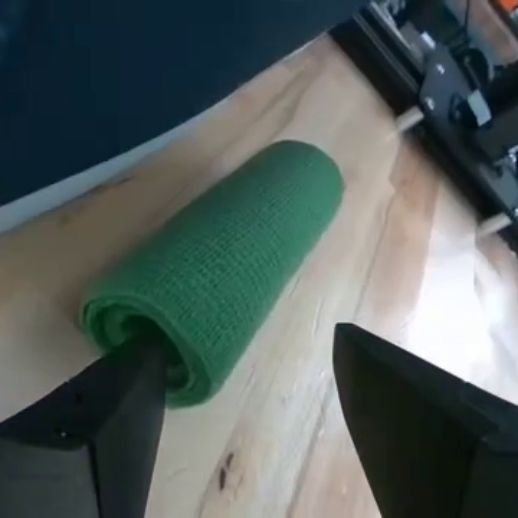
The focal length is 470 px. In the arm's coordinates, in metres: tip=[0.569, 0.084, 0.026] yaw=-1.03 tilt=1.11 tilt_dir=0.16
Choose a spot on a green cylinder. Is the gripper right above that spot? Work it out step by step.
Green cylinder: pixel (219, 266)
Going straight down, the gripper lands at: (250, 349)
Error right in the image: about -0.013 m
Error up in the image: about 0.016 m
Image right, in the arm's axes = (cos(yaw), sin(yaw)) = (cos(-1.03), sin(-1.03)) = (0.515, -0.857)
Image up, in the arm's axes = (-sin(yaw), cos(yaw)) = (0.857, 0.515)
Move = error right * image right + error up * image up = -0.013 * (0.515, -0.857) + 0.016 * (0.857, 0.515) = (0.007, 0.019) m
New position = tip + move = (0.569, 0.084) + (0.007, 0.019) = (0.576, 0.103) m
Length of the move = sqrt(0.007^2 + 0.019^2) = 0.02025 m
Lined up (within 0.02 m)? 0.02025 >= 0.02, so no
